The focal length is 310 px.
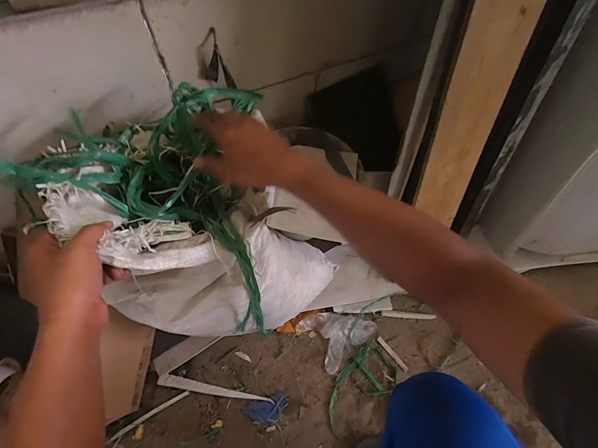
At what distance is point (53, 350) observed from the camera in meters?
0.27

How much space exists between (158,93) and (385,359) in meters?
0.80

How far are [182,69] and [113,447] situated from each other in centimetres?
80.8

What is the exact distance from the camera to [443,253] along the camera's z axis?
327 mm

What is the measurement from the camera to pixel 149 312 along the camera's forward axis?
1.597 feet

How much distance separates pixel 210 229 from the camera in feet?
1.47

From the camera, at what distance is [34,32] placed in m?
0.42

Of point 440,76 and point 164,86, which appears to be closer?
point 440,76

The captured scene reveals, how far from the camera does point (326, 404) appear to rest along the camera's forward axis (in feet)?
2.42

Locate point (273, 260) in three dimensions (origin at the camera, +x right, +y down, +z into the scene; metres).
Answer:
(-0.051, 0.071, 0.606)

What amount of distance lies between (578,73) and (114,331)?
1270mm

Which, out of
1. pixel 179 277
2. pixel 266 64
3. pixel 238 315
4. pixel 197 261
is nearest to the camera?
pixel 197 261

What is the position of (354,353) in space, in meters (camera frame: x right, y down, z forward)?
(0.145, 0.340, 0.803)

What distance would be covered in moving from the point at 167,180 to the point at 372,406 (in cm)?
69.1

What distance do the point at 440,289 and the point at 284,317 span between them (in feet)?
1.30

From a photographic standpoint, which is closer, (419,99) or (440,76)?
(440,76)

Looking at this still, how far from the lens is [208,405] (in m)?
0.73

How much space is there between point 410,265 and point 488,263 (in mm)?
78

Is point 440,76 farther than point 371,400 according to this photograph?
No

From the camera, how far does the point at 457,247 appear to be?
0.32 metres

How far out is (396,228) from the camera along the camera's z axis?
1.134 ft

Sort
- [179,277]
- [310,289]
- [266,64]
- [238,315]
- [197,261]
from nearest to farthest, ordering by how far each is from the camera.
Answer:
[197,261]
[179,277]
[238,315]
[266,64]
[310,289]

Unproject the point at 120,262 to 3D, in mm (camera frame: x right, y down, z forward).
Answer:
(-200, 43, 343)
